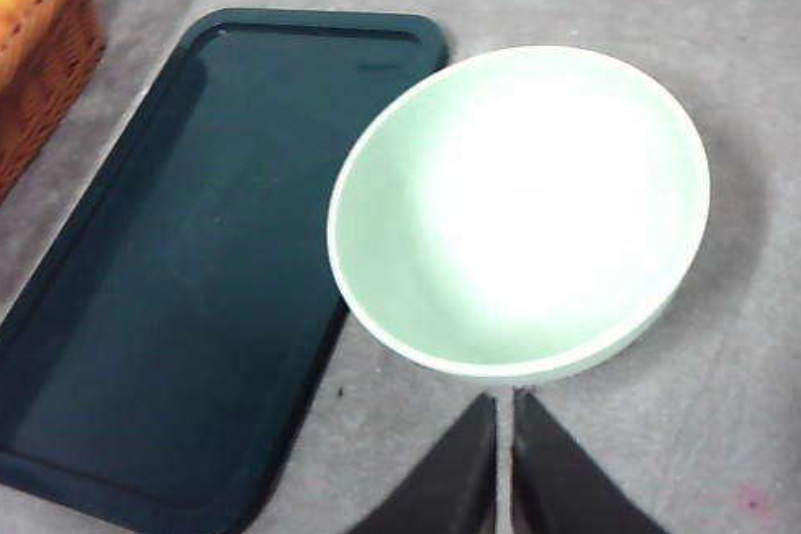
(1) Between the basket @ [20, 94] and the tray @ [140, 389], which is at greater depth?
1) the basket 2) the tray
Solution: 1) the basket
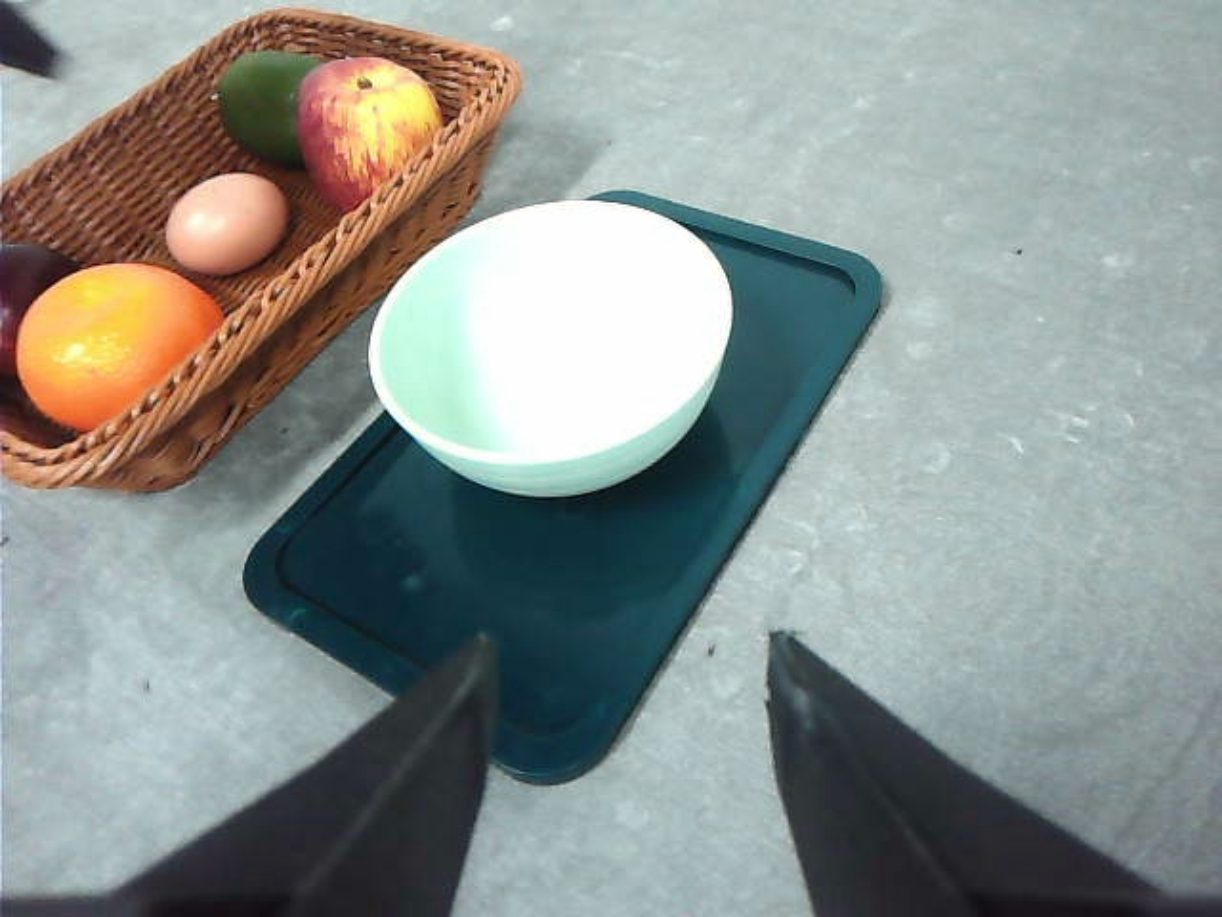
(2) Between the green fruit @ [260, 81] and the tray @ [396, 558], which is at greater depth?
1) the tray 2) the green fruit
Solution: 2) the green fruit
